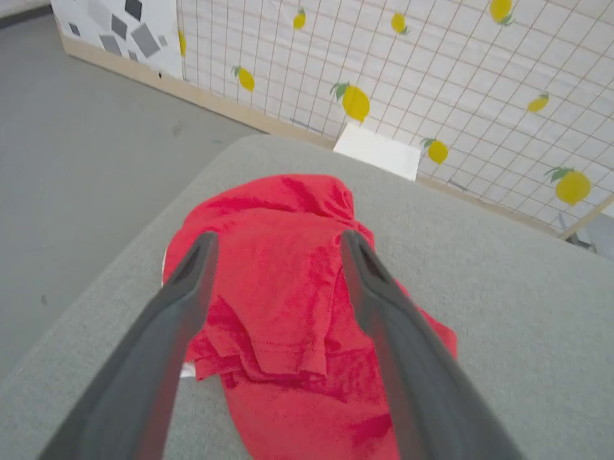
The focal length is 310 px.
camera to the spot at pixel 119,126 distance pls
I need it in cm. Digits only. 90.0
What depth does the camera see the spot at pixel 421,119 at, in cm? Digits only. 83.8
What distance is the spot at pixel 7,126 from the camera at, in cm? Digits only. 79.6
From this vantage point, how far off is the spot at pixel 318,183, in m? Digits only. 0.303
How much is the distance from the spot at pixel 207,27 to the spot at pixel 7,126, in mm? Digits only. 668
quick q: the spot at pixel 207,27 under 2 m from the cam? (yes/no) yes
